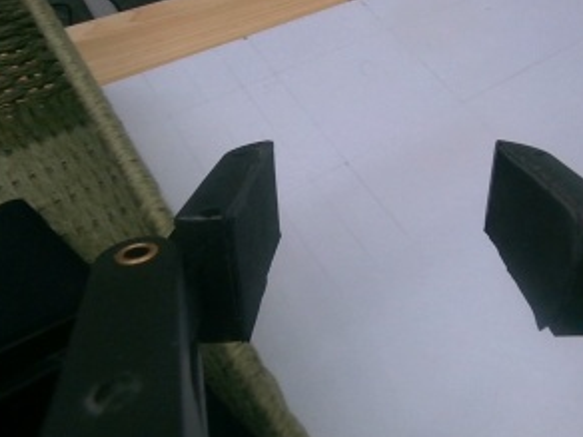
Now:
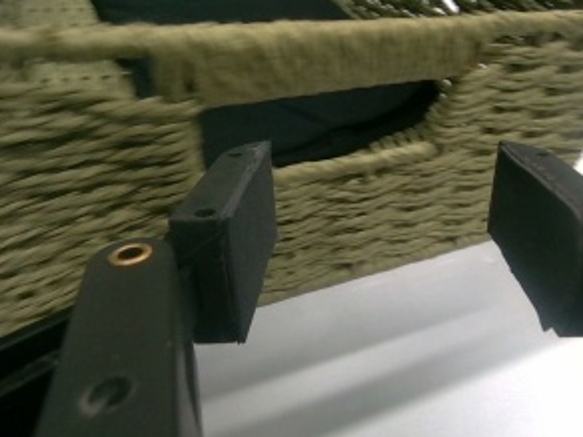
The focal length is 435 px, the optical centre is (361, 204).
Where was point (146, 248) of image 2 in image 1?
on the gripper
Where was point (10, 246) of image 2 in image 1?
out of view
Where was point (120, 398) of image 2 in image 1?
on the gripper
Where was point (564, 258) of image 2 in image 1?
on the gripper
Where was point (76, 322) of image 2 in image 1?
on the gripper
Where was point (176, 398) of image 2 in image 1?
on the gripper
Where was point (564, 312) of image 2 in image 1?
on the gripper
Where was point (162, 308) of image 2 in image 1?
on the gripper
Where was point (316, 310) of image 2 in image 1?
out of view
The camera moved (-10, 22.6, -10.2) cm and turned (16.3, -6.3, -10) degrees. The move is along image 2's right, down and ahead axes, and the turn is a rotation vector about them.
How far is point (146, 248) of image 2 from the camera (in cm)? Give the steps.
Match in image 1: it moves with the camera, so can't triangulate
Depth ≈ 7.6 cm
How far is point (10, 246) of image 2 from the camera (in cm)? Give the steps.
Match in image 1: out of view, so can't triangulate
Depth ≈ 11.5 cm
